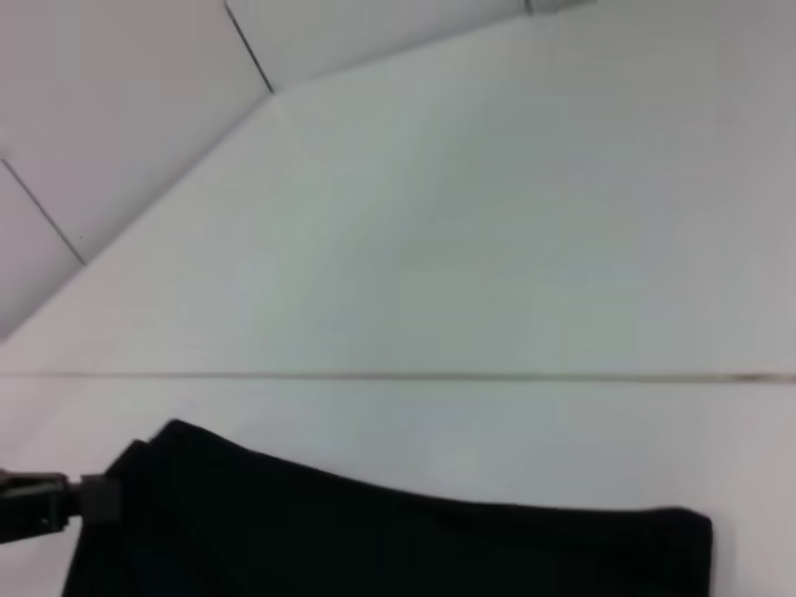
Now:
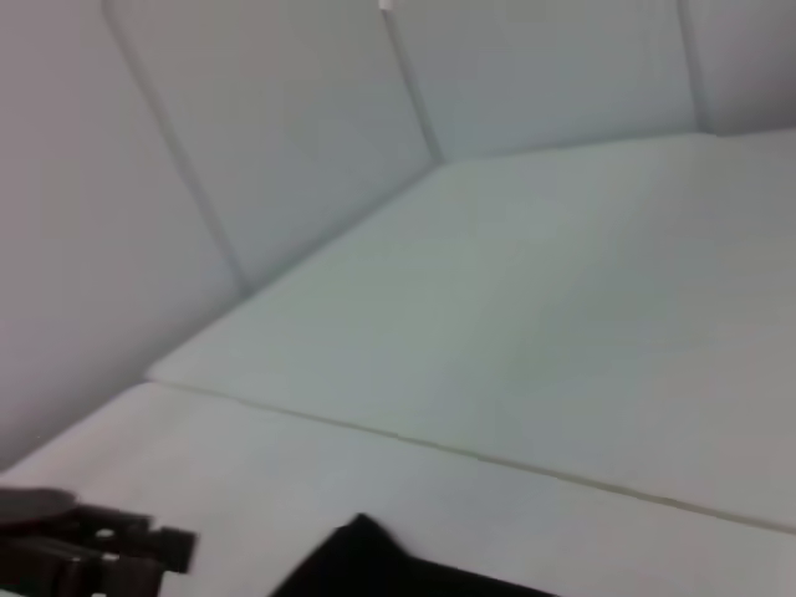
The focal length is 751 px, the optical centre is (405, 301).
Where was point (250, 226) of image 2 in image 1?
[71, 188]
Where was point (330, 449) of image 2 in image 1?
[188, 401]
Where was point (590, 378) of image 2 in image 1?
[443, 274]
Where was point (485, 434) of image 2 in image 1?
[346, 350]
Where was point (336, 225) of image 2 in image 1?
[170, 173]
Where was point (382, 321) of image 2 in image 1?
[230, 261]
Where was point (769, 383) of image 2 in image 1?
[610, 242]
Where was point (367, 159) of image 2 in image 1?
[191, 97]
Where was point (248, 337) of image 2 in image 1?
[88, 306]
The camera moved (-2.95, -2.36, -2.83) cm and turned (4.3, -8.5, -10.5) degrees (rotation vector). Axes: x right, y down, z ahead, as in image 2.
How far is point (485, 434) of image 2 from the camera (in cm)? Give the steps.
Same point in image 1: (346, 350)
Lens distortion: small
Without the rotation = (346, 350) rotated by (-4.3, 8.5, 10.5) degrees = (444, 405)
Parallax in x = 444 - 485 = -41 px
Pixels from centre = 444 - 405 = 39 px
Depth = (focal length * move right - pixels from centre * move ahead) / parallax = (751 * (-2.95) - 39 * (-2.83)) / (-41) = (-2215.45 - (-110.37)) / (-41) = -2105.08 / (-41) = 51.3 cm
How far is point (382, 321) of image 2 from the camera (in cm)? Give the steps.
Same point in image 1: (230, 261)
Lens distortion: small
Without the rotation = (230, 261) rotated by (-4.3, 8.5, 10.5) degrees = (349, 297)
Parallax in x = 349 - 382 = -33 px
Pixels from centre = 349 - 405 = -56 px
Depth = (focal length * move right - pixels from centre * move ahead) / parallax = (751 * (-2.95) - (-56) * (-2.83)) / (-33) = (-2215.45 - 158.48) / (-33) = -2373.93 / (-33) = 71.9 cm
